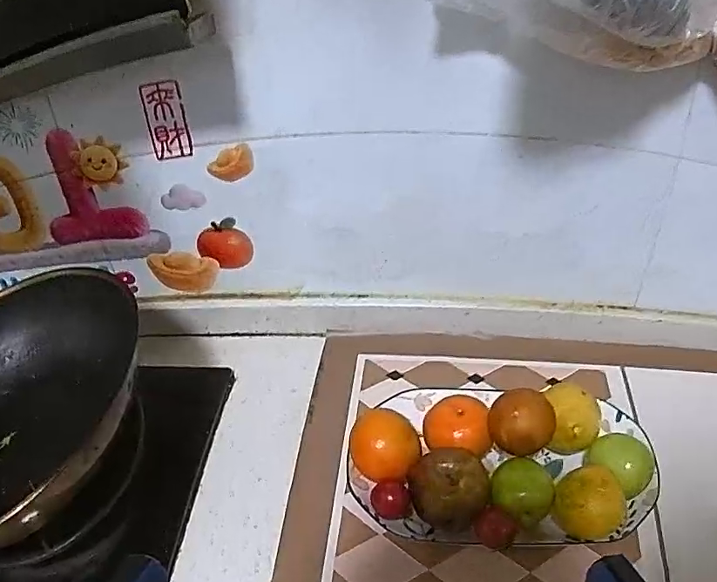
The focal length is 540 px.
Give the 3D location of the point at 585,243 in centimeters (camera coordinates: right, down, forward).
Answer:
(22.7, -5.6, 50.8)

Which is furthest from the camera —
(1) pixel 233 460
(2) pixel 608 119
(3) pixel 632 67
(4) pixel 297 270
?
(4) pixel 297 270

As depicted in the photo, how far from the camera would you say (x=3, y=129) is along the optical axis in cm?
47.5

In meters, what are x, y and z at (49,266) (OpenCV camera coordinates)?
(-0.388, -0.049, 0.598)

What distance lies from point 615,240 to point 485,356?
187mm

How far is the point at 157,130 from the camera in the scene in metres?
0.478

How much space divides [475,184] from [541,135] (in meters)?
0.079

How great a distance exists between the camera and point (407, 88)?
0.436 meters

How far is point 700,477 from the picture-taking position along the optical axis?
1.372 feet

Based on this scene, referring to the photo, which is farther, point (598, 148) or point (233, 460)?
point (233, 460)

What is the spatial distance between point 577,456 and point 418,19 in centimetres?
40.4

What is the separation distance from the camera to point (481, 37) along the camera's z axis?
398mm

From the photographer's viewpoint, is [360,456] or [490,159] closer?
[360,456]

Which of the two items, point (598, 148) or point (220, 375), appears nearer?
point (598, 148)

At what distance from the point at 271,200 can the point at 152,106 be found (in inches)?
5.99

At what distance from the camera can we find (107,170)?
1.673ft

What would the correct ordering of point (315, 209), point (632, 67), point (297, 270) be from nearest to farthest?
point (632, 67)
point (315, 209)
point (297, 270)

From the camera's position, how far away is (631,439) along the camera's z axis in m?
0.397

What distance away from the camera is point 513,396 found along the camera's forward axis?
0.409 meters

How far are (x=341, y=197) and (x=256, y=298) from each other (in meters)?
0.163

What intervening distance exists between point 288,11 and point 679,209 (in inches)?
15.84

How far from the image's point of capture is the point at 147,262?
586 millimetres

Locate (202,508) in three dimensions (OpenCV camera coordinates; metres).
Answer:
(-0.144, 0.191, 0.440)
